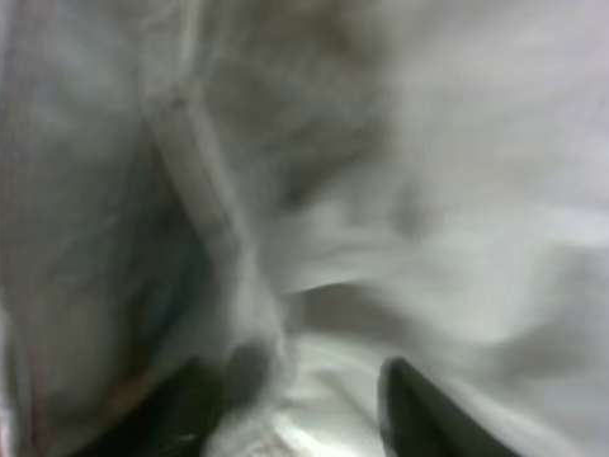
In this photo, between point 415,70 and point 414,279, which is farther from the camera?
point 414,279

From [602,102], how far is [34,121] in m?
0.174

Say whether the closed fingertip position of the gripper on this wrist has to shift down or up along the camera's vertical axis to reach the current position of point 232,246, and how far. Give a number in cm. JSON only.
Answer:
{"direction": "up", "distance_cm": 2.8}

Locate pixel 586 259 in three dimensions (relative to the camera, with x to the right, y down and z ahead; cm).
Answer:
(8.8, 1.0, 13.0)

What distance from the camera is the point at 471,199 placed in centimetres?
12.8

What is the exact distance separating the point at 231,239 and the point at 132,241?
38mm

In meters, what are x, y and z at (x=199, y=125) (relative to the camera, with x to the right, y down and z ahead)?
(-0.033, -0.033, 0.131)

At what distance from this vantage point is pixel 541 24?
10.9cm

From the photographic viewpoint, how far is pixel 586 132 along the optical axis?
117 mm

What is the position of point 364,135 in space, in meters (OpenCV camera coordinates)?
(0.018, -0.028, 0.125)

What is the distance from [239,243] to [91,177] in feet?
0.184

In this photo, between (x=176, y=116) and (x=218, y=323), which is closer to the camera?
(x=176, y=116)

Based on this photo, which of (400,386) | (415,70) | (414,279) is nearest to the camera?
(400,386)

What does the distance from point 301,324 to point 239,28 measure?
0.331 ft

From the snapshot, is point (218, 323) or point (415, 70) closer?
point (415, 70)

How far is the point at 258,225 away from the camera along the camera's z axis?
5.53 inches

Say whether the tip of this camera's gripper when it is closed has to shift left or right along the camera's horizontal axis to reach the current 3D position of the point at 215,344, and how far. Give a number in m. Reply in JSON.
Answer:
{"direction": "left", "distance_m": 0.033}

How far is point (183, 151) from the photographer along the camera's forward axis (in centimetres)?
13.4

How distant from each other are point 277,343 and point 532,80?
0.391 ft

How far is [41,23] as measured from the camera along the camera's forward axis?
0.405 ft

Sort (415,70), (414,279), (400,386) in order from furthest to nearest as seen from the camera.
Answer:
(414,279)
(415,70)
(400,386)

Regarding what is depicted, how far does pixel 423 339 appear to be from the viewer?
0.483 feet

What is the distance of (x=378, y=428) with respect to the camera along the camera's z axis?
6.50 inches

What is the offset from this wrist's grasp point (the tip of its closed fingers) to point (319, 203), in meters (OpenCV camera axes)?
(0.007, -0.043, 0.041)

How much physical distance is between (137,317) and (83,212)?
0.045m

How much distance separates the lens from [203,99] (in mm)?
128

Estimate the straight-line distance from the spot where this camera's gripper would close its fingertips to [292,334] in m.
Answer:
0.059
